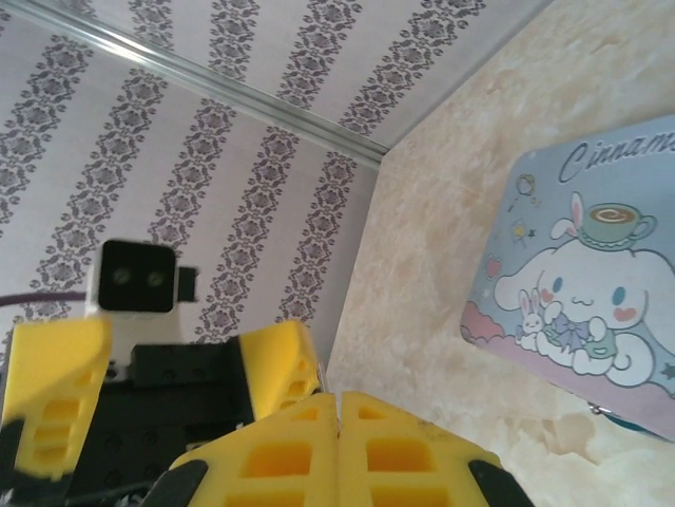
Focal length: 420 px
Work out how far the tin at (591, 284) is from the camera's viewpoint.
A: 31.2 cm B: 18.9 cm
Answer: B
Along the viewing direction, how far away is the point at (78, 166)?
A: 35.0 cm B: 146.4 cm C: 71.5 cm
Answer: C
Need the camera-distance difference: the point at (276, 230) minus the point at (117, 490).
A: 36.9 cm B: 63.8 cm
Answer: B
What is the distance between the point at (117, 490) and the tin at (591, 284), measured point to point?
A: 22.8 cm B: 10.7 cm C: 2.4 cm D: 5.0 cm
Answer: A
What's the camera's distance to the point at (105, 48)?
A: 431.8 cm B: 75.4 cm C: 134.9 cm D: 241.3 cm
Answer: B
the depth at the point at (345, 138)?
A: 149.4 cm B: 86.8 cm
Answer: B
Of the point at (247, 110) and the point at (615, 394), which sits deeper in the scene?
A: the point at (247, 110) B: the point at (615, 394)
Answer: A
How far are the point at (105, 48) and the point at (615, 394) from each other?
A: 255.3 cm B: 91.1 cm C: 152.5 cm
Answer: B
